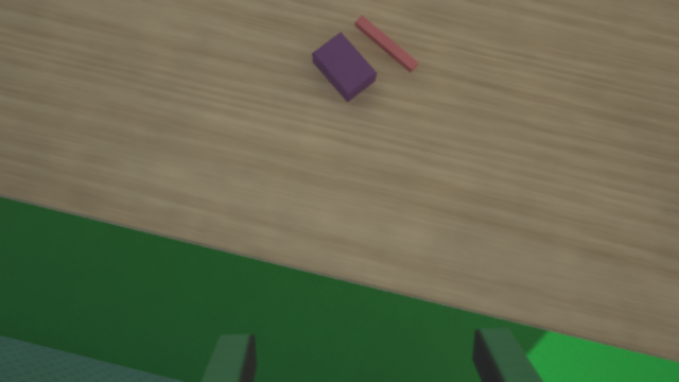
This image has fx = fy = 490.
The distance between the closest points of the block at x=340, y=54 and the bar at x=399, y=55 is 2cm.
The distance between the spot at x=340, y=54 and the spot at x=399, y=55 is 5cm.
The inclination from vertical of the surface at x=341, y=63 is 90°.
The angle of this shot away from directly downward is 11°.
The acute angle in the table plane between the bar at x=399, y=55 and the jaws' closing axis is 44°.
